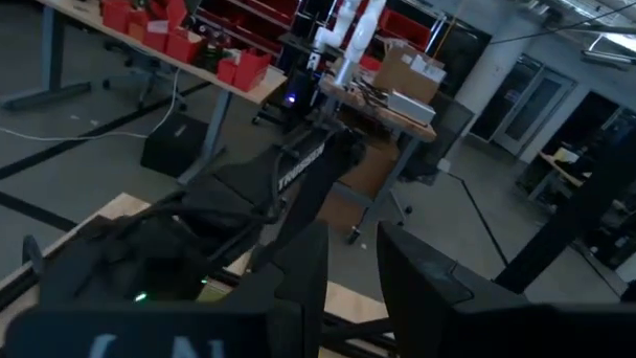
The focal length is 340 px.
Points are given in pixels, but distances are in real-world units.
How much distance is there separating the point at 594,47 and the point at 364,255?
504.0cm

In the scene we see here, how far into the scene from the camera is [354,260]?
7.773 ft

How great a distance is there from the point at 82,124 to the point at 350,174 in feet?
6.227

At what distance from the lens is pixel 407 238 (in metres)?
0.090

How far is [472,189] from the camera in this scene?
472.8cm

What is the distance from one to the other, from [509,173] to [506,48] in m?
2.064

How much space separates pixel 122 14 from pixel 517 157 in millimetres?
5942

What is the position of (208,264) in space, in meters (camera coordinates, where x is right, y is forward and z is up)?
(-0.087, 0.272, -0.068)

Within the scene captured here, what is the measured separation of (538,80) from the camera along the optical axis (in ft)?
17.210

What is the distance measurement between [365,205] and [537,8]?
15.070 ft

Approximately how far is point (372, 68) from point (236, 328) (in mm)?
2948

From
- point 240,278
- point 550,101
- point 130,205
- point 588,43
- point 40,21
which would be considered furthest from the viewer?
point 550,101

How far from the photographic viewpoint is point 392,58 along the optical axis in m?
2.271

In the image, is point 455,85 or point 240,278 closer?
point 240,278

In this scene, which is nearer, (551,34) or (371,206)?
(371,206)

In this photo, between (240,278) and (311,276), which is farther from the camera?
(240,278)

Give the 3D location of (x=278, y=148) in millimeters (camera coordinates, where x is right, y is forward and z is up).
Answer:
(-43, 379, 34)

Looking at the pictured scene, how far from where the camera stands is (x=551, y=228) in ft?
1.667

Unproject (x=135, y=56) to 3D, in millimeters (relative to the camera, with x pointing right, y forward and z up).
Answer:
(-1727, 3234, 1164)

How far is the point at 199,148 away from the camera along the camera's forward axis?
245.6 cm

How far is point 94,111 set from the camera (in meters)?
2.559

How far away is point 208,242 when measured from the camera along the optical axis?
0.284 metres

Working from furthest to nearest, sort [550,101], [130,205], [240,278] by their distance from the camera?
[550,101], [130,205], [240,278]
